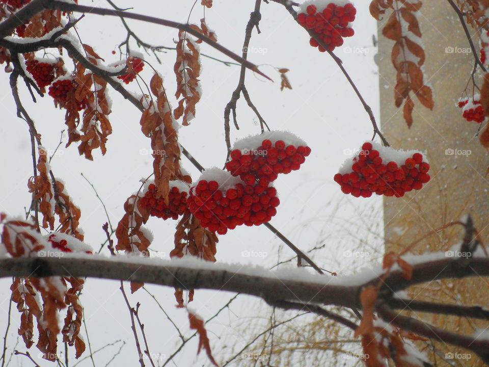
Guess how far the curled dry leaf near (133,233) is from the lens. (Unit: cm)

64.1 centimetres.

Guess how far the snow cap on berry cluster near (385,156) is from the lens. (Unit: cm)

58.8 centimetres.

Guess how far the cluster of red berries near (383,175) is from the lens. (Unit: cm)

58.7 centimetres.

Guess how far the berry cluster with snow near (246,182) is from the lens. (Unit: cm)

56.1 centimetres.

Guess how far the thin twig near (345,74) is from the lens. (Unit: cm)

57.3 centimetres.

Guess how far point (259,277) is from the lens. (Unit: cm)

38.4 centimetres.

